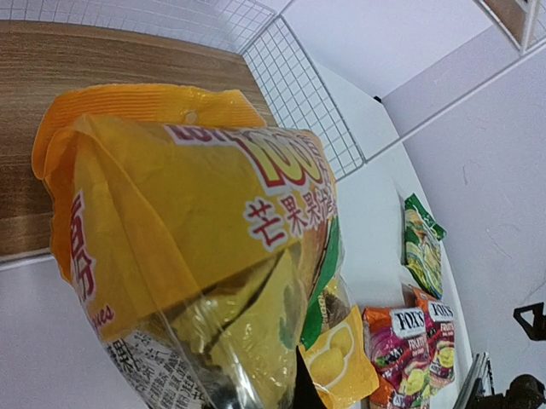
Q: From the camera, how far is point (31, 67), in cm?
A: 14.5 centimeters
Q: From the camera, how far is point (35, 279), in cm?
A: 11.7 centimeters
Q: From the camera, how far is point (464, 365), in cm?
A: 44.3 centimeters
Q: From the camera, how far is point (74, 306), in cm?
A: 12.7 centimeters
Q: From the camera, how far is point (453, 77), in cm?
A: 60.0 centimeters
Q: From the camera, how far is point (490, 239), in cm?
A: 53.3 centimeters
